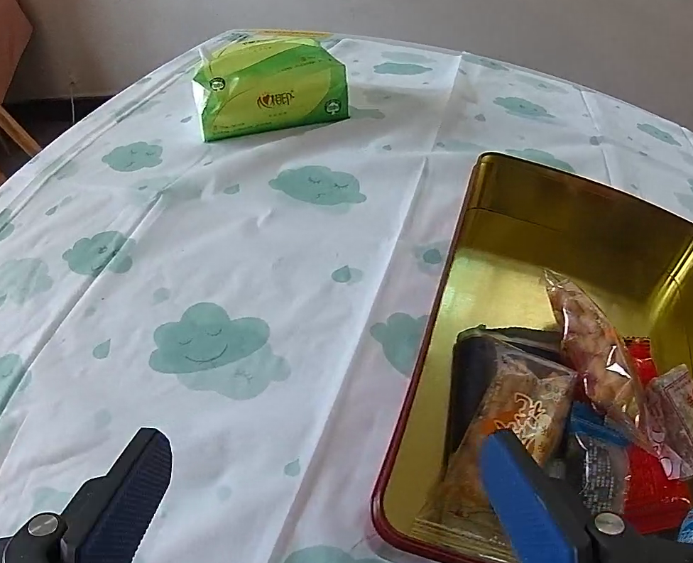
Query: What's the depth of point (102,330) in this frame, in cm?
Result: around 23.2 centimeters
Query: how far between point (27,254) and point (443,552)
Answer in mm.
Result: around 344 millimeters
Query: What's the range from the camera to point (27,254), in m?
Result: around 0.279 meters
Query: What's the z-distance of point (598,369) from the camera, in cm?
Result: around 16.8 centimeters
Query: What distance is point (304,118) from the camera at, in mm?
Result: around 371 millimeters
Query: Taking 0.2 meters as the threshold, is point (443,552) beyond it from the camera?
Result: nope
